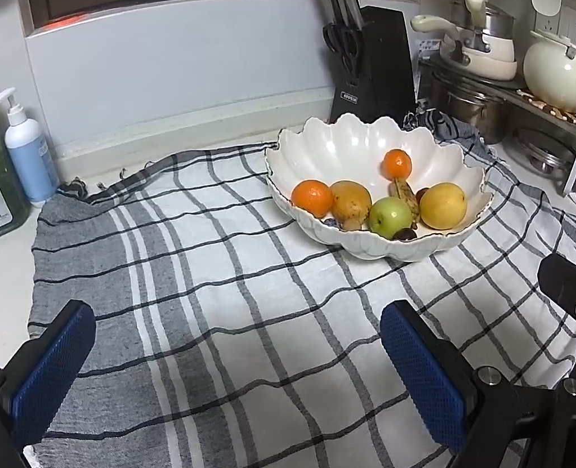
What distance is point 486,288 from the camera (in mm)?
343

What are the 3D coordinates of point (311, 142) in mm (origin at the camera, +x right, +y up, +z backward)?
(36, 131, -490)

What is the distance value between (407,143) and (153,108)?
406 mm

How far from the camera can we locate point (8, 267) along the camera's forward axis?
0.34 m

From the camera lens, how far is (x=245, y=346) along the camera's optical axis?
293mm

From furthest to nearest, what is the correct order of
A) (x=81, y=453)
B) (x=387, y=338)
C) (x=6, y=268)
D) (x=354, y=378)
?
(x=6, y=268), (x=354, y=378), (x=81, y=453), (x=387, y=338)

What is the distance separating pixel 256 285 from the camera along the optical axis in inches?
13.64

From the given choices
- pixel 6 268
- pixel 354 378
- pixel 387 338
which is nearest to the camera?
pixel 387 338

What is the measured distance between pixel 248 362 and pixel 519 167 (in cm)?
61.0

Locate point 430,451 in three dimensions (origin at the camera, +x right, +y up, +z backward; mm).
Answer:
(118, -171, -218)

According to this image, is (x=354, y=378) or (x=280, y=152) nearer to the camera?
(x=354, y=378)

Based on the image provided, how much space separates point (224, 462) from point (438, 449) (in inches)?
6.50

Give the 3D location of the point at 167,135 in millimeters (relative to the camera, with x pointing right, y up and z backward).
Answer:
(-196, 161, -527)

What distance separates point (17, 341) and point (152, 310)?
0.16 m

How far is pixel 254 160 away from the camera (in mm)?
530

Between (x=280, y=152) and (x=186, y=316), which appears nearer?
(x=186, y=316)

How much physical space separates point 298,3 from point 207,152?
0.31 meters

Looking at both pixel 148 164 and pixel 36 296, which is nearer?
pixel 36 296

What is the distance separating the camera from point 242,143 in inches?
22.88

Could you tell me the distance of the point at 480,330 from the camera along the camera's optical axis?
304mm

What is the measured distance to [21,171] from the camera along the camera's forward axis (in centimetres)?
37.8

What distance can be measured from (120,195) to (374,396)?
39.7 centimetres

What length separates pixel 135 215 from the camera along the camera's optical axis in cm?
42.4
